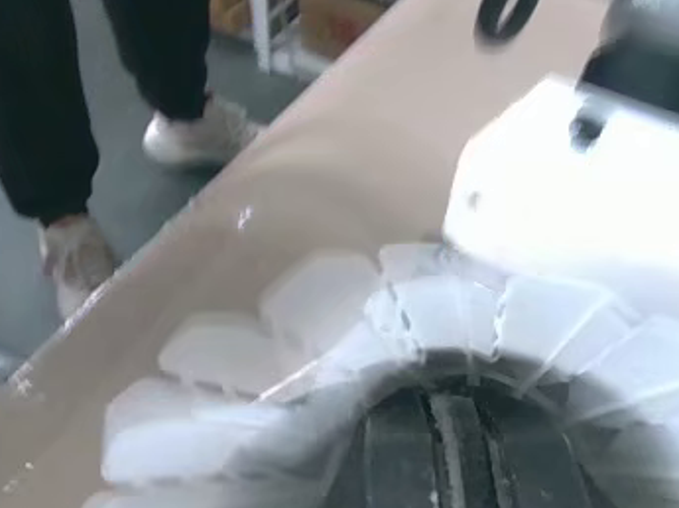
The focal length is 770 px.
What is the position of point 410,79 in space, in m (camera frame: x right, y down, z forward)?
(0.032, -0.078, 0.356)

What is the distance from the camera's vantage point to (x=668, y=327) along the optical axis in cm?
9.0

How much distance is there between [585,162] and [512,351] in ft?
0.095

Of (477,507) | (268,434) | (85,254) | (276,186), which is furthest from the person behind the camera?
(85,254)

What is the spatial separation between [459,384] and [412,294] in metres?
0.013

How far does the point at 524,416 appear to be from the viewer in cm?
8.0

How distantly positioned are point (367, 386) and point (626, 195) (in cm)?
4.1

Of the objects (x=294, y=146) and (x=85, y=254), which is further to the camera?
(x=85, y=254)

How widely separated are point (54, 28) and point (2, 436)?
2.533ft

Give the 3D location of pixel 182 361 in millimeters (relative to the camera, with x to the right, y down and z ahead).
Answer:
(-20, 14, 98)

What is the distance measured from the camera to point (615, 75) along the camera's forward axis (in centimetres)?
15.7

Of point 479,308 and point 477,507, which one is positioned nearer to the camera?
point 477,507

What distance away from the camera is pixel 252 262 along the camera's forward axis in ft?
0.932

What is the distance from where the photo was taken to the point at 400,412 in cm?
8.3

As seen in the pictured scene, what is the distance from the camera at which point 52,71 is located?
3.073ft

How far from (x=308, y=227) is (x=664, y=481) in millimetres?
218

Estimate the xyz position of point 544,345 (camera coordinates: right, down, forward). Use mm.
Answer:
(25, 11, 91)

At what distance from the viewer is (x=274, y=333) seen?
0.321ft

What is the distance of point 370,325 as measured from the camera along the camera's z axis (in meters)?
0.094

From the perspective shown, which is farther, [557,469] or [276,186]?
[276,186]

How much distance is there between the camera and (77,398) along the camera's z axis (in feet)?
0.804

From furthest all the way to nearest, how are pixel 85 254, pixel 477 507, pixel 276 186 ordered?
pixel 85 254
pixel 276 186
pixel 477 507

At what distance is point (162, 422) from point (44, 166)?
98.8 cm
